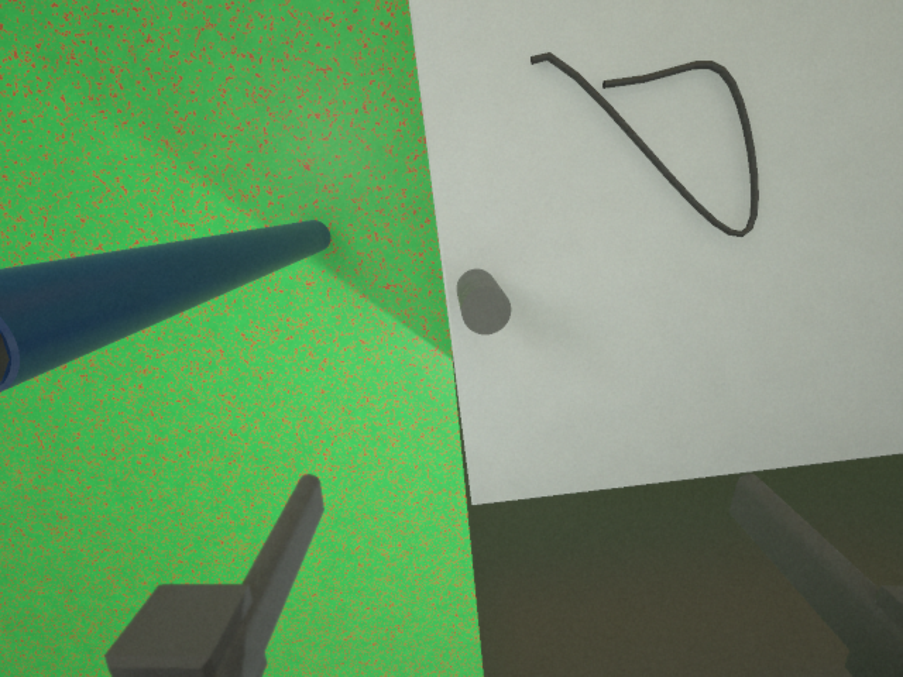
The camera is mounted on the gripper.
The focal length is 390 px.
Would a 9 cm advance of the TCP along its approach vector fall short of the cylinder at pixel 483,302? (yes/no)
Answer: Yes
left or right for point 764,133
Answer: Right
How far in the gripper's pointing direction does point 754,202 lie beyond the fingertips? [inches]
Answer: 8.8 in
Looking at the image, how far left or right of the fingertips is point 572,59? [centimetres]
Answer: Right: 5.8 cm
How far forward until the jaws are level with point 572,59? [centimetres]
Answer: 22.2 cm
